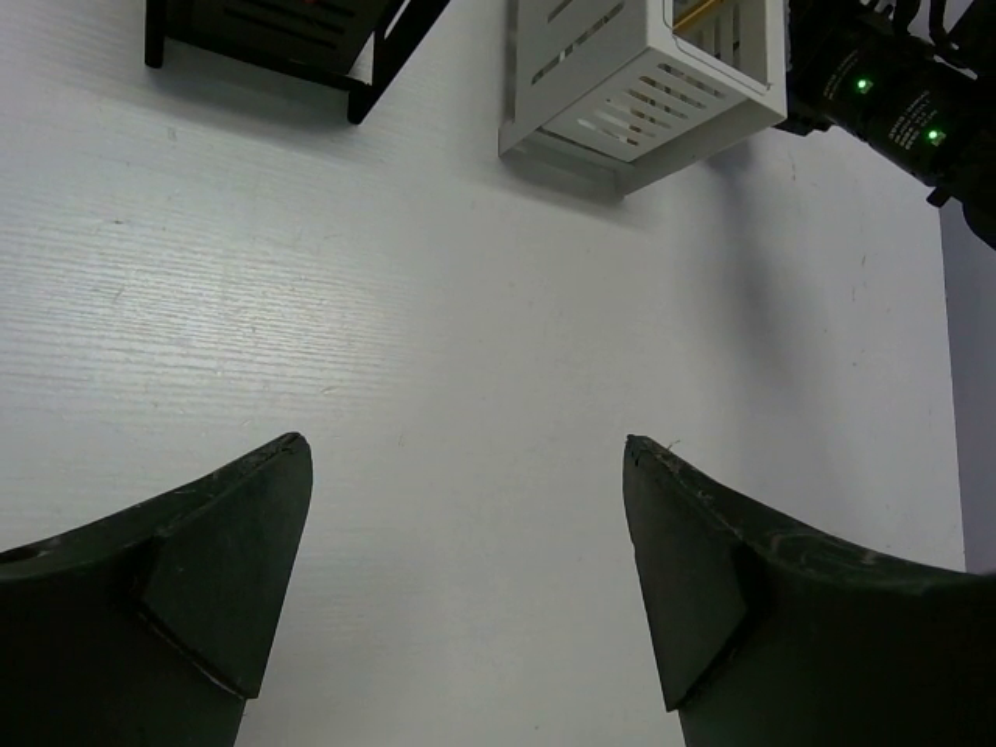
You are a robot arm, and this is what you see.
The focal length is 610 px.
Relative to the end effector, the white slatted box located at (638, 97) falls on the right.
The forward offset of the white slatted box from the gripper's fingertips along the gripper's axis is 24.8 centimetres.
